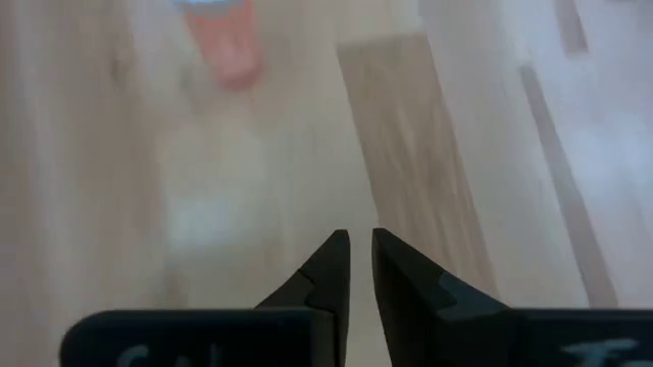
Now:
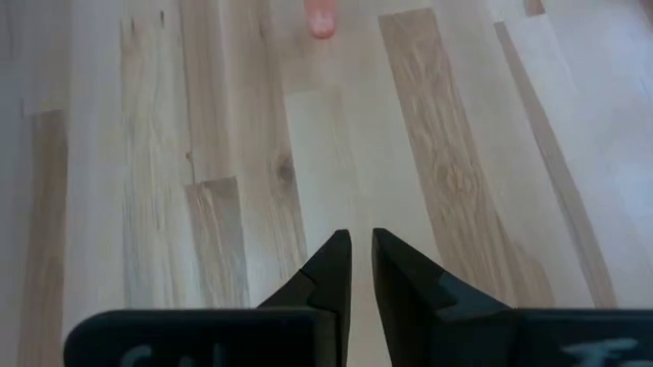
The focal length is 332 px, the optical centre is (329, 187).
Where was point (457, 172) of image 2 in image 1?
hidden
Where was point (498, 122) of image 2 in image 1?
[527, 241]
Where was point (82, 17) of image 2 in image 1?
out of view
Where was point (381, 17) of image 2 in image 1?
[342, 47]
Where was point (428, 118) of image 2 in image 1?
[423, 240]
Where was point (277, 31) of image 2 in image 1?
[146, 68]
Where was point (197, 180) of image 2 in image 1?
out of view
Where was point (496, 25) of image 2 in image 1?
[522, 70]
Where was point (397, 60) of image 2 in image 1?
[371, 132]
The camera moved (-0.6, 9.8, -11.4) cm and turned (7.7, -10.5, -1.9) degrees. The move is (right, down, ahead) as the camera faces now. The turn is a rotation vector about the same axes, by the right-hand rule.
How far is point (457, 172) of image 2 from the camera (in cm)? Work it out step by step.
Match in image 1: hidden, so can't triangulate
Estimated depth ≈ 23.9 cm
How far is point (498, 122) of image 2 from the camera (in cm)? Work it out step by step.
Match in image 1: (527, 241)
Lens distortion: small
Corrected for the turn = (527, 241) rotated by (-7.7, 10.5, 1.9) degrees = (627, 309)
Shift in y = 309 - 122 = 187 px
Pixels from centre = 309 - 187 = 122 px
Depth = (focal length · move down - pixels from centre · move ahead) / shift = (332 · 9.8 - 122 · (-11.4)) / 187 = (3253.6 - (-1390.8)) / 187 = 4644.4 / 187 = 24.8 cm
